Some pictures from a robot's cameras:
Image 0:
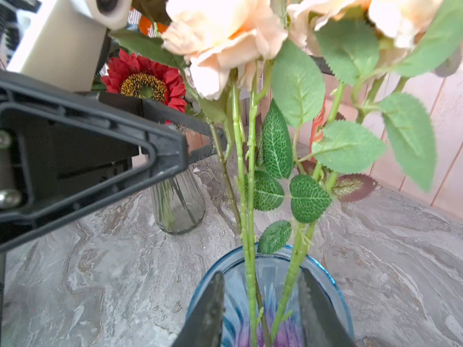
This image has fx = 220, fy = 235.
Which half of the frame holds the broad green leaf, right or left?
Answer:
Right
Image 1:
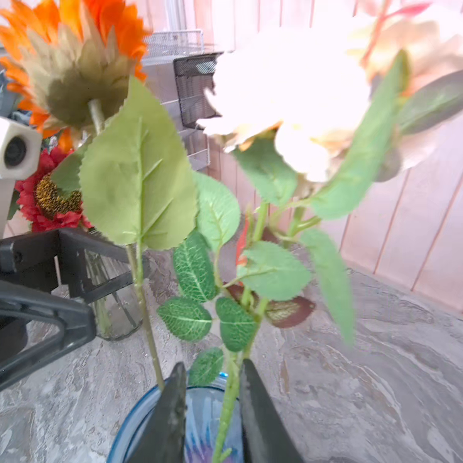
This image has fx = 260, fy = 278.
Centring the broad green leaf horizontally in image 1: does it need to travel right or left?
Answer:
Right
